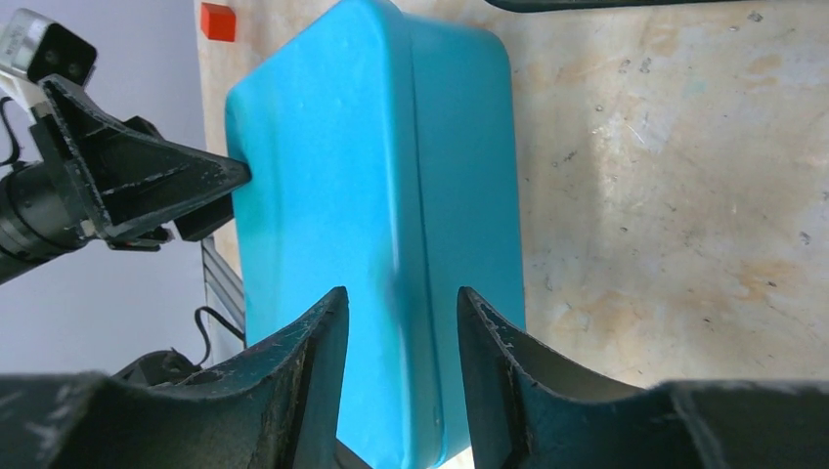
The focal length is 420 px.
### Tell me whether the jaws would still fall short of the teal box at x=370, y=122 once pushed 6.9 cm along their axis.
no

### Left of the end effector or right of it, where's the teal box?
Relative to the end effector, the teal box falls on the left.

